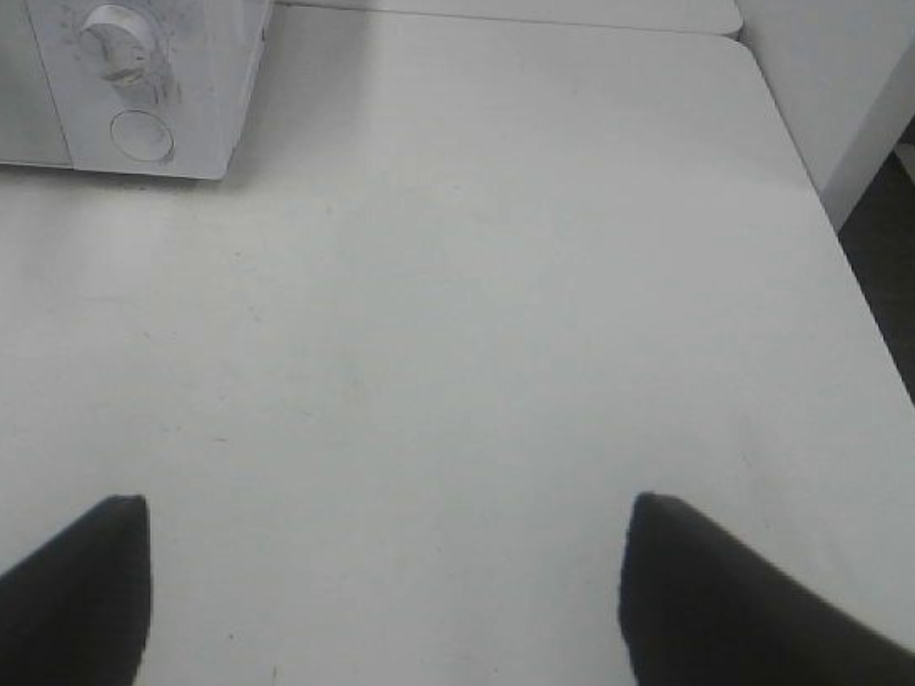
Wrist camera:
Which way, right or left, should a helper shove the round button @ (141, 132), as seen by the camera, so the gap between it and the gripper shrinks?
Right

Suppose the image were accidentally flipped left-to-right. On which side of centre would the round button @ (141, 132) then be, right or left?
Right

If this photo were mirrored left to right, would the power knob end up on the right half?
Yes

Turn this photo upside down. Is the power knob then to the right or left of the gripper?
Right

